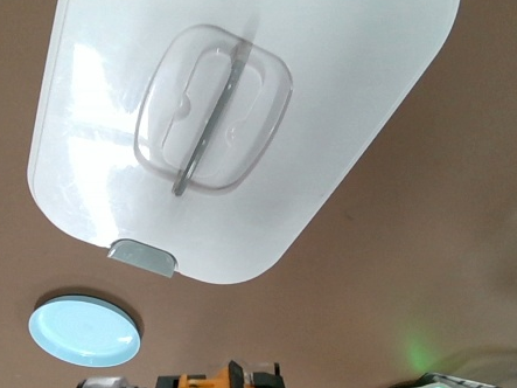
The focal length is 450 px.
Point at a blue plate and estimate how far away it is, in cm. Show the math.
Pixel: (81, 330)
Opposite edges: (29, 331), (137, 331)
Size in pixels = 137 − 29 = 108 px
Physical size ≈ 18.4 cm
Depth = focal length × physical size / size in pixels = 450 × 18.4 / 108 = 76.7 cm
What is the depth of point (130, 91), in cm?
32.0
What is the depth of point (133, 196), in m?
0.38
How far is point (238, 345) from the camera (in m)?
0.78
